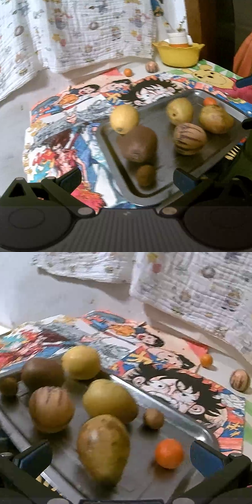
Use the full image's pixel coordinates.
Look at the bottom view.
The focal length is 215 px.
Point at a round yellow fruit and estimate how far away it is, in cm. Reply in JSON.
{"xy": [81, 362], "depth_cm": 32.1}
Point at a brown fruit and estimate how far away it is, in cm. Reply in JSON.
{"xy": [42, 374], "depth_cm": 27.3}
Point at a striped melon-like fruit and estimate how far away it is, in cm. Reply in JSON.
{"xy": [51, 408], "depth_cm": 21.4}
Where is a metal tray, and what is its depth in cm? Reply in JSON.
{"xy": [200, 432], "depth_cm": 28.0}
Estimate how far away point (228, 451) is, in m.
0.257
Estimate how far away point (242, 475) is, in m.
0.069
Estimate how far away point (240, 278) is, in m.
0.406
